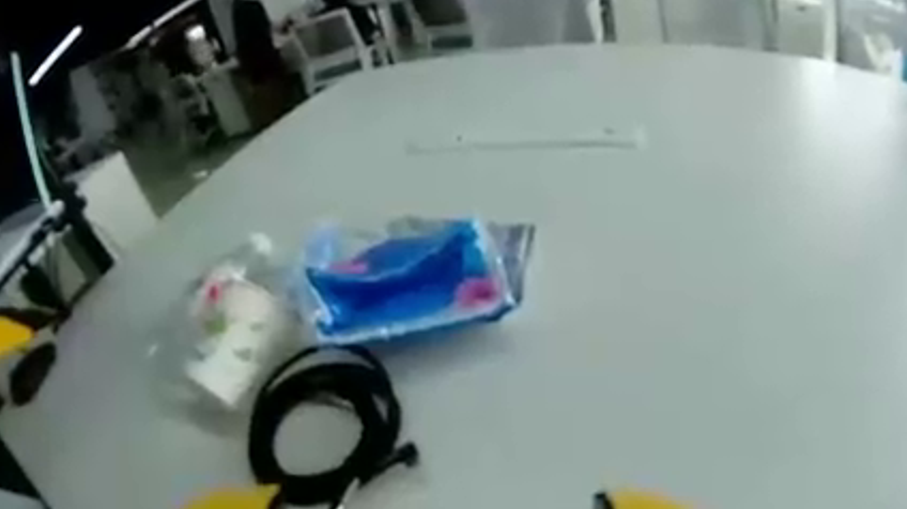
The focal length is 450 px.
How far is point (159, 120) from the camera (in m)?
4.28
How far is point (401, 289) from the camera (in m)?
0.30
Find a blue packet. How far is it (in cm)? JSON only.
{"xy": [411, 276], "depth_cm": 30.5}
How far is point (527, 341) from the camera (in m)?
0.29
